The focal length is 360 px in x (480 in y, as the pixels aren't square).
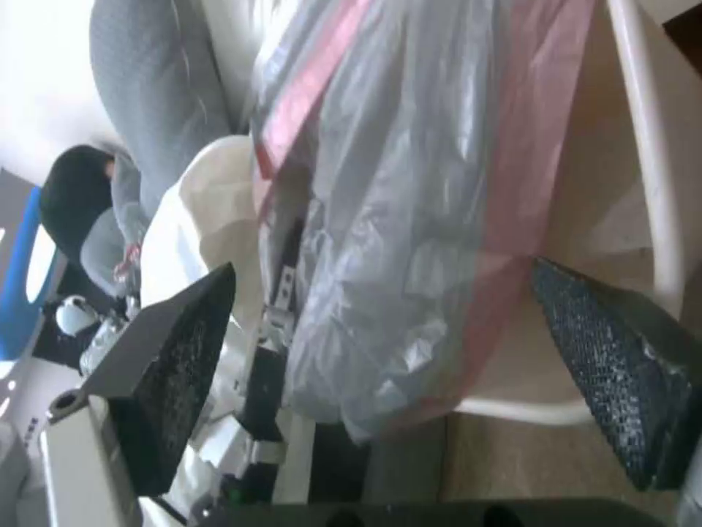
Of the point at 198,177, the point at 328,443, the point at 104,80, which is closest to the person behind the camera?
the point at 198,177

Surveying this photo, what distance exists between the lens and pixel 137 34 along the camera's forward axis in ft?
1.954

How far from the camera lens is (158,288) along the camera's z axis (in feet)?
1.507

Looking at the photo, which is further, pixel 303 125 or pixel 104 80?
pixel 104 80

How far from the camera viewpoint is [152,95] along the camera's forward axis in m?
0.605

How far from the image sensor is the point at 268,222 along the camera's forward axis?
287 millimetres

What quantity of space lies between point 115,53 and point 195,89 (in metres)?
0.170

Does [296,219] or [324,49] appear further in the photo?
[296,219]

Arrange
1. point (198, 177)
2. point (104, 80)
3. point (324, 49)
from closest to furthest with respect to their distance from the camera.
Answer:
point (324, 49), point (198, 177), point (104, 80)

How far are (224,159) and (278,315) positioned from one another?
22.8 centimetres

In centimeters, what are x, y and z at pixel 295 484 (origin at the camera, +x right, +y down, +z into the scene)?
(-7.6, 22.9, 48.1)

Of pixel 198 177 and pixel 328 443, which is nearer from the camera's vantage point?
pixel 198 177

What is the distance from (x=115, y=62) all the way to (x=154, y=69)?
11.0cm

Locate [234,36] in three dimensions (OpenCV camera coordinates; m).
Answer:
(-0.208, -0.299, 0.628)

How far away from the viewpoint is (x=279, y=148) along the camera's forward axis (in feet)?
0.753

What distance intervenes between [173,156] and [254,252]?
0.297 metres

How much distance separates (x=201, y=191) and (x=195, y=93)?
282mm

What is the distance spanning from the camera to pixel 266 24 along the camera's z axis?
0.608 meters

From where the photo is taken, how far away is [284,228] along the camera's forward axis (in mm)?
291

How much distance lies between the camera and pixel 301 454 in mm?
489

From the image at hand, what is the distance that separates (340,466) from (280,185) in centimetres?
39.1

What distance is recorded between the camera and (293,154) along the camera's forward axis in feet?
0.761

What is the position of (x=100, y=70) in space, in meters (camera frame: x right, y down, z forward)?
(-0.479, -0.273, 0.672)
